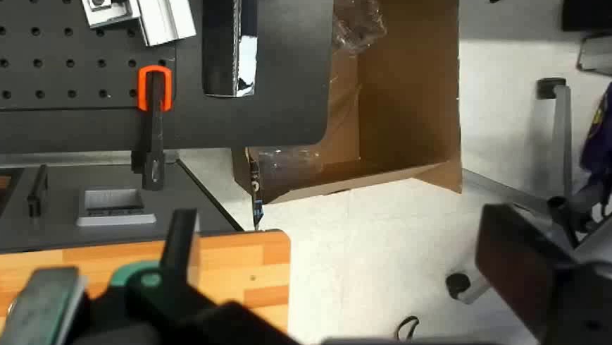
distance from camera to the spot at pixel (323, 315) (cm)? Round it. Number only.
142
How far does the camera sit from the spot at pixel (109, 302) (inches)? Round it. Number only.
4
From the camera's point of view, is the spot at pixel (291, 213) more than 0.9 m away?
yep
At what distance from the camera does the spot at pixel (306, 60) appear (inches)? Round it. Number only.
20
